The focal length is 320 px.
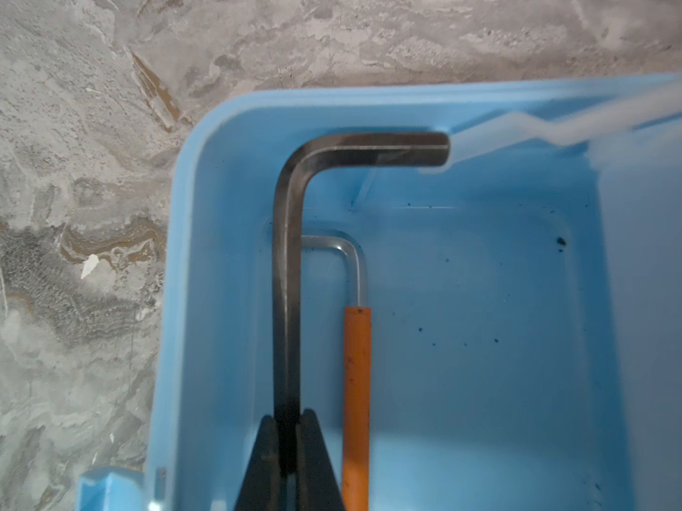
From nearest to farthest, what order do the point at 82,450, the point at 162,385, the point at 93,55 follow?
the point at 162,385 → the point at 82,450 → the point at 93,55

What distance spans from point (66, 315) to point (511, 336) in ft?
0.683

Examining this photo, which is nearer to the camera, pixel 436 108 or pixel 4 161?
pixel 436 108

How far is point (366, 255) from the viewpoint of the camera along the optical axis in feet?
0.494

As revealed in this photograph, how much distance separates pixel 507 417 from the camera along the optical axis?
0.146 metres

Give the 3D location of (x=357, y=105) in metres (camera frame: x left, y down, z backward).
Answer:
(-0.003, -0.036, -0.083)

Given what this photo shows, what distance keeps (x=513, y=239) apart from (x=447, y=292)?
0.119 feet

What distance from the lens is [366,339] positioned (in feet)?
0.444

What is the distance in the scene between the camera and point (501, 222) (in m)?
0.157

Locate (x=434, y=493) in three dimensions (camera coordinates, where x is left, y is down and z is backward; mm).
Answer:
(-36, 91, -139)

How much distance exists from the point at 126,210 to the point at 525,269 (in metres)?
0.190

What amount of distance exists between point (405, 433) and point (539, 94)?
0.122 meters

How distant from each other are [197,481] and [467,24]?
0.213 metres

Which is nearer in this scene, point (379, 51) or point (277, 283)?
point (277, 283)

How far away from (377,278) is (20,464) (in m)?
0.190

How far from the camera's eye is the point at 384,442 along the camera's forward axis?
0.461ft

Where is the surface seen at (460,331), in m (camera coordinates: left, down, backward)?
(-0.049, 0.030, -0.149)

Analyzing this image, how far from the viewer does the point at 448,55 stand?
16.8cm

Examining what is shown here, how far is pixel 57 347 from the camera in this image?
134 mm

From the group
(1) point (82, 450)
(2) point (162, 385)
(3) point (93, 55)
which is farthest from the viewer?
(3) point (93, 55)

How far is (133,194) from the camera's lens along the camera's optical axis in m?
0.147

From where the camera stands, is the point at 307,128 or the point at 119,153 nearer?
the point at 307,128

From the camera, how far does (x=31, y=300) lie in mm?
135
